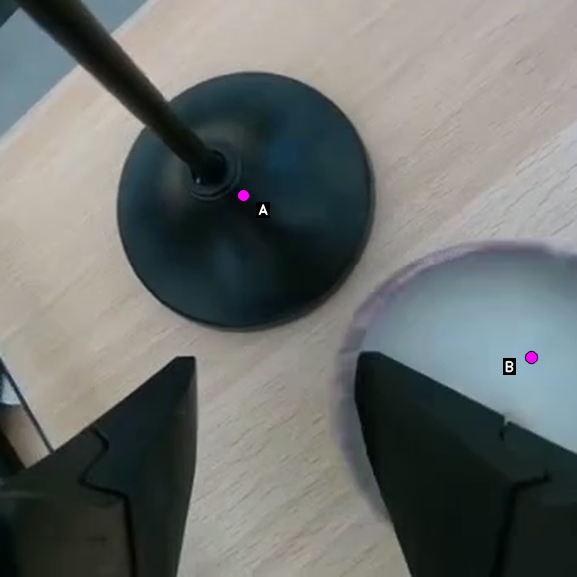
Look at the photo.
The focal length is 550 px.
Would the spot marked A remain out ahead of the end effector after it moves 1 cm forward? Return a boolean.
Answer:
true
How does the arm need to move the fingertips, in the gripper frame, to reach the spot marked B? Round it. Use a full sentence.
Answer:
I can touch the spot marked B with my fingertips by moving 5 cm right, 0 cm up and 0 cm forward.
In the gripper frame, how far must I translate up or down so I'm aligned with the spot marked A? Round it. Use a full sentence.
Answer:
Looking through the wrist camera, the vertical separation between the gripper's forward line and the spot marked A is 3 cm up.
